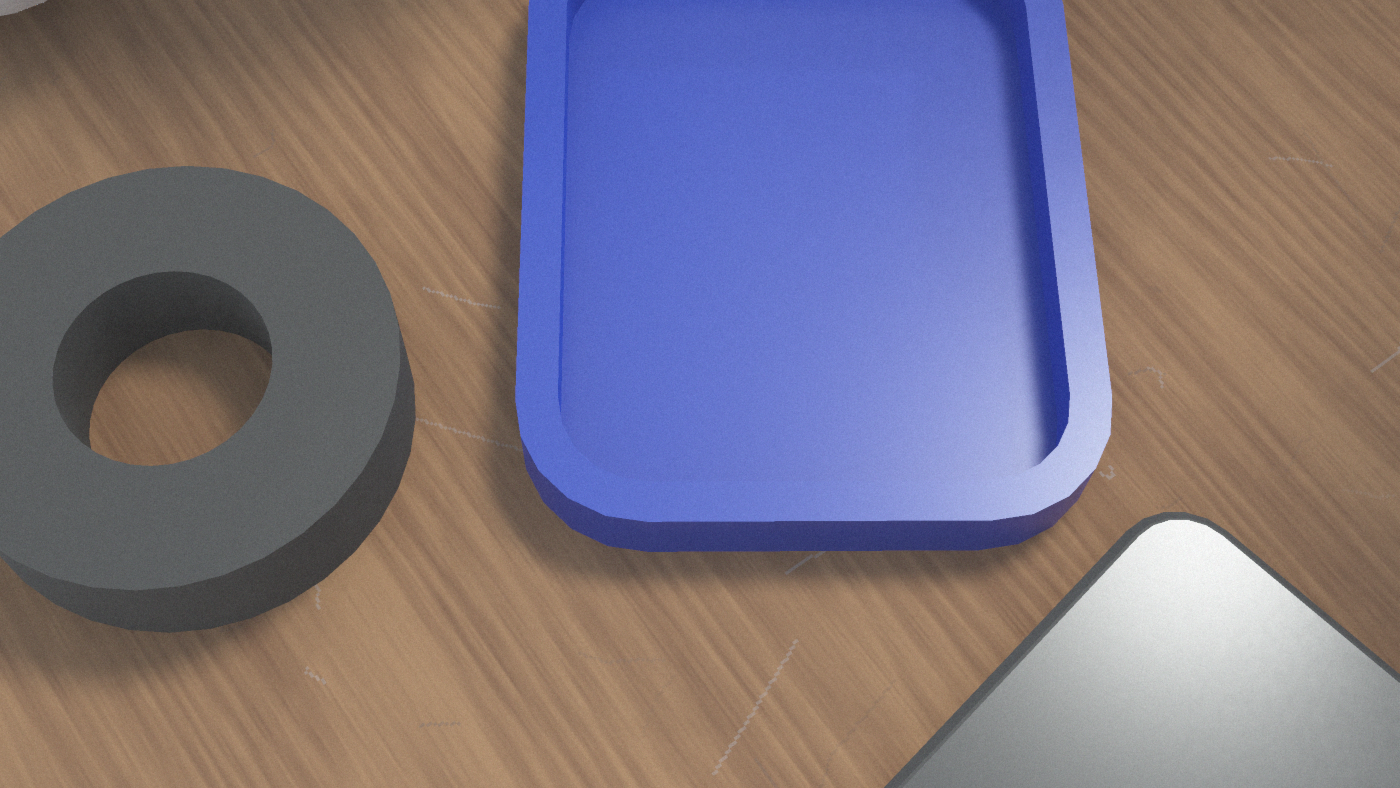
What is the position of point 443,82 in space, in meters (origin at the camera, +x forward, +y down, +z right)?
(0.310, -0.054, -0.044)

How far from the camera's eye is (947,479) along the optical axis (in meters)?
0.276

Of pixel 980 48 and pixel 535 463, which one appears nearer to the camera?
pixel 535 463

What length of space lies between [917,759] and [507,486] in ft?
0.247

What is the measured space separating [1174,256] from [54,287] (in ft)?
0.585

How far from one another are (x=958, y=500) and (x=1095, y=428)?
0.080 feet

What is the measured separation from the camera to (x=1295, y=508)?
10.97 inches

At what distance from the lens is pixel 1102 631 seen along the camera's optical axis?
261 mm

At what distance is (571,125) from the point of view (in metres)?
0.303

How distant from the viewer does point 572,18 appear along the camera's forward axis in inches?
12.24

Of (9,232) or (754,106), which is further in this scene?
(754,106)

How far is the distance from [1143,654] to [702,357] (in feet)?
0.266

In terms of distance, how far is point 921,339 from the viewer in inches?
11.28

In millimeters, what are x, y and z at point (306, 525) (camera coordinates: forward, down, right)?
(254, 19, -56)

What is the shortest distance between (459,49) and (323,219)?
0.053 m

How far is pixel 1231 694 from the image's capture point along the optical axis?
0.843 feet

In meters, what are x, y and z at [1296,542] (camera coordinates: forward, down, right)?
(0.276, 0.023, 0.092)

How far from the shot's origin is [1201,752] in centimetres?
25.3

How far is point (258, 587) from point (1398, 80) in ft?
0.693

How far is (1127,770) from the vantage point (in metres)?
0.252

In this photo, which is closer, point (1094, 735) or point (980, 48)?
point (1094, 735)
